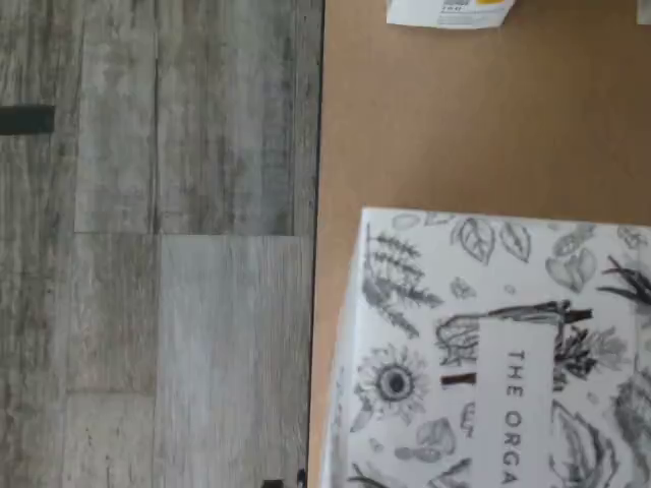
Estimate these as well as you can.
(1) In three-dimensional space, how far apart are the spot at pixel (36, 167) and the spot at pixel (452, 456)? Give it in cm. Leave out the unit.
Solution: 35.0
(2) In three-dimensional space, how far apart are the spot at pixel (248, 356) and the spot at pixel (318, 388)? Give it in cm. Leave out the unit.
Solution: 8.6
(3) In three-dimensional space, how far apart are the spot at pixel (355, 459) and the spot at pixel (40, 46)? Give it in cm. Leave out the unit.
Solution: 37.1
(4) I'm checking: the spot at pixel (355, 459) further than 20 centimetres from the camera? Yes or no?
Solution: no
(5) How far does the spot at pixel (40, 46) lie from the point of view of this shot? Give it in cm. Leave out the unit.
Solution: 39.0
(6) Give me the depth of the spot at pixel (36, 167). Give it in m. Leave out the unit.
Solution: 0.383
